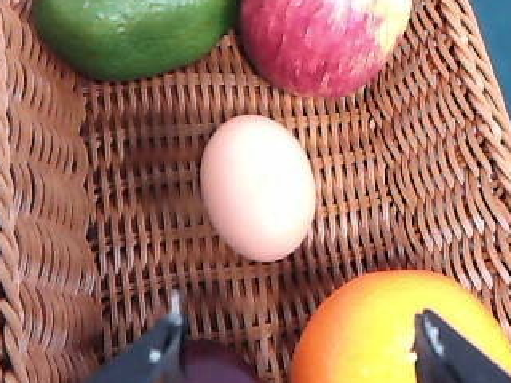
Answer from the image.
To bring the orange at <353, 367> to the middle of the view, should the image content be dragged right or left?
left
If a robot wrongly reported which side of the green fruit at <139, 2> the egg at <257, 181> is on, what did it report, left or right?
left
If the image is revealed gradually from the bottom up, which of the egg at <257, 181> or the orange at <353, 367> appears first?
the orange
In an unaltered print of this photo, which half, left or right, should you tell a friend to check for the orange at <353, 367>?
right
